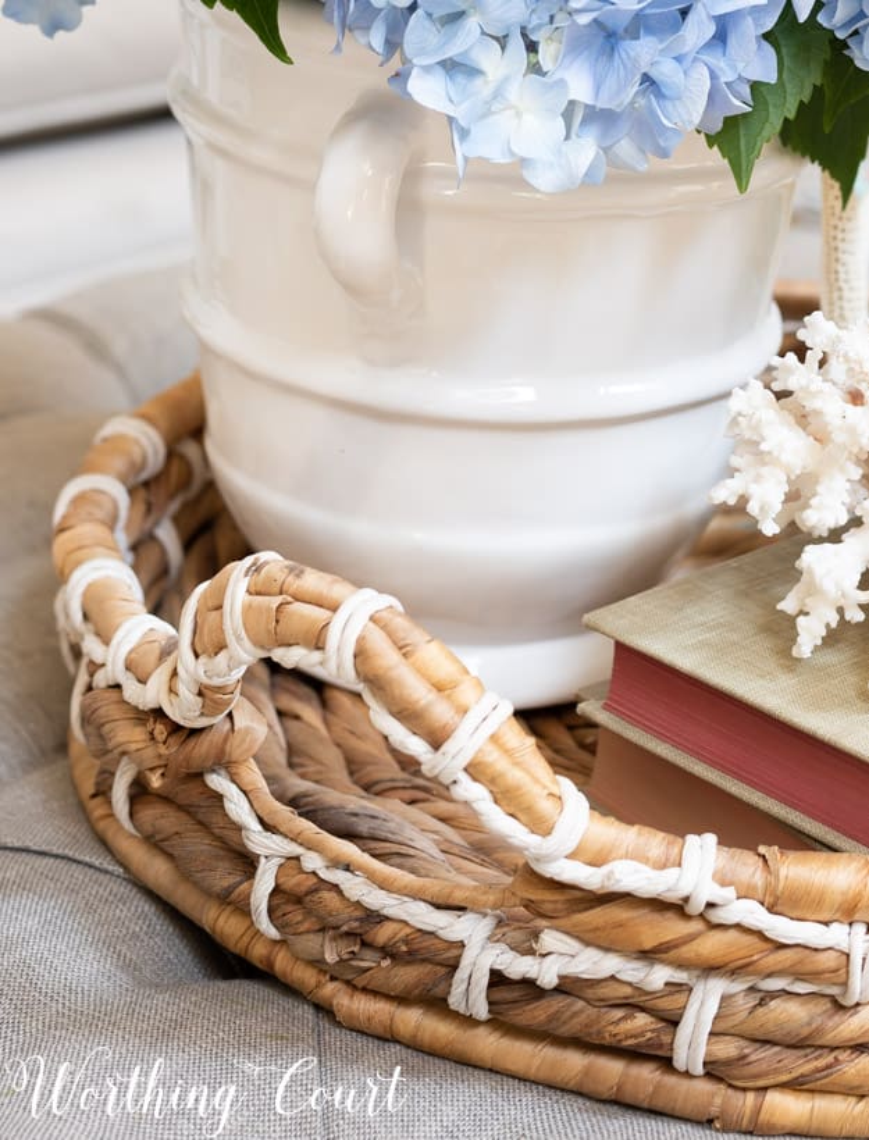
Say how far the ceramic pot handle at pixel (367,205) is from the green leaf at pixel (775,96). Roughly 140 mm
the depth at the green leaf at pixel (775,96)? Roughly 719 mm
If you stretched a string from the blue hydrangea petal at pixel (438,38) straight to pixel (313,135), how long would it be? Roughly 121 mm
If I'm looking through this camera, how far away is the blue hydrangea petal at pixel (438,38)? Roughly 660 mm
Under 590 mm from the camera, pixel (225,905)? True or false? False
